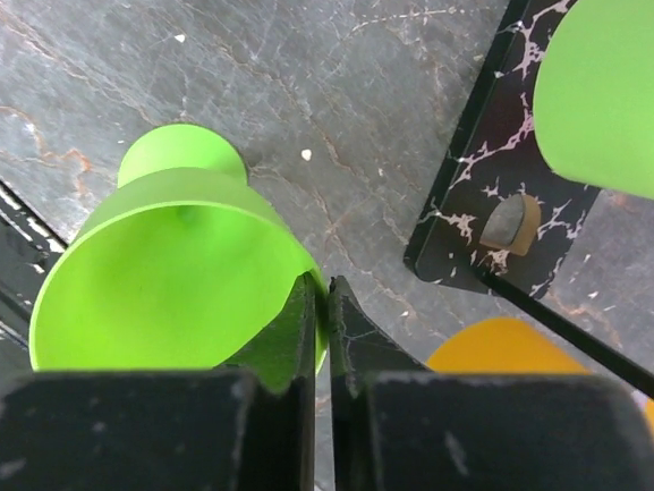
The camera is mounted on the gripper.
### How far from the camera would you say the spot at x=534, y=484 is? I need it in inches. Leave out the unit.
1.2

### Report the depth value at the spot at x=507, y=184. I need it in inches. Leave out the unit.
12.6

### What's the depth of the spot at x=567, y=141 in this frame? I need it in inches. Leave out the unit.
6.5

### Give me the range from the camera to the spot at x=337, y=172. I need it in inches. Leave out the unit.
11.7

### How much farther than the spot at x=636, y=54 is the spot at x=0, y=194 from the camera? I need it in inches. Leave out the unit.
4.1

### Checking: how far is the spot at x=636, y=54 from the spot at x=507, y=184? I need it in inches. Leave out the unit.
7.4

